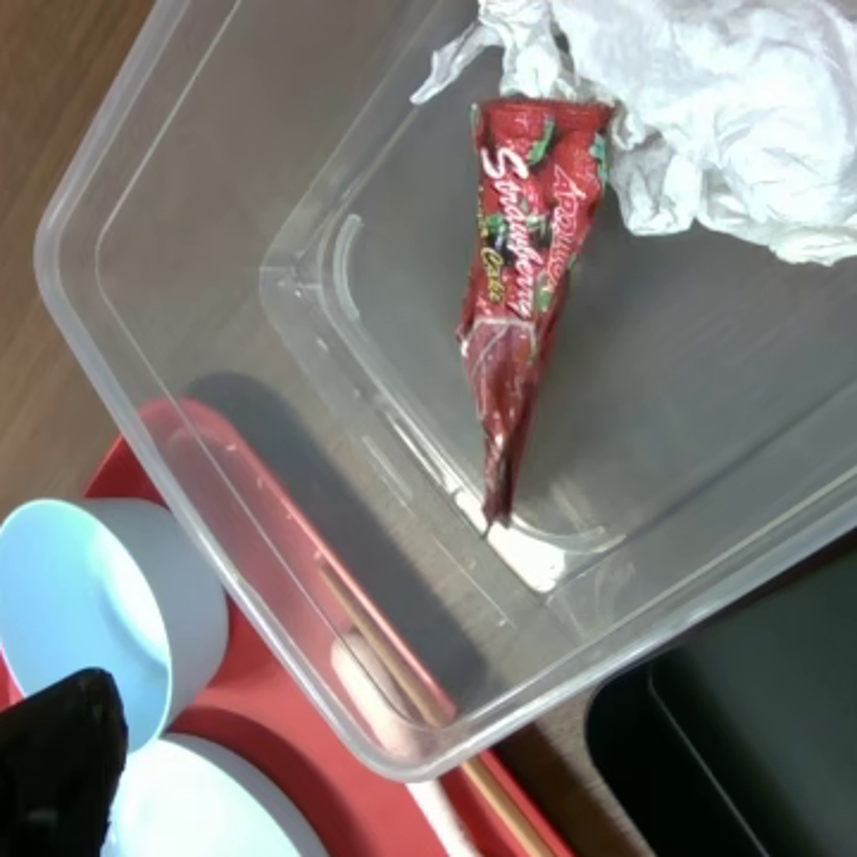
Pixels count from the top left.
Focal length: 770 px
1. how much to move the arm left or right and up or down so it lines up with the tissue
66 mm to the right, then 62 mm up
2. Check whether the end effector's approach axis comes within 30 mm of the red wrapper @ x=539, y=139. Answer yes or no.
No
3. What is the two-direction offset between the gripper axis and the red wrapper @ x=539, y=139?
12 mm to the right, then 54 mm up
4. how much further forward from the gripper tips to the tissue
87 mm
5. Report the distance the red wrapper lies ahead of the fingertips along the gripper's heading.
167 mm
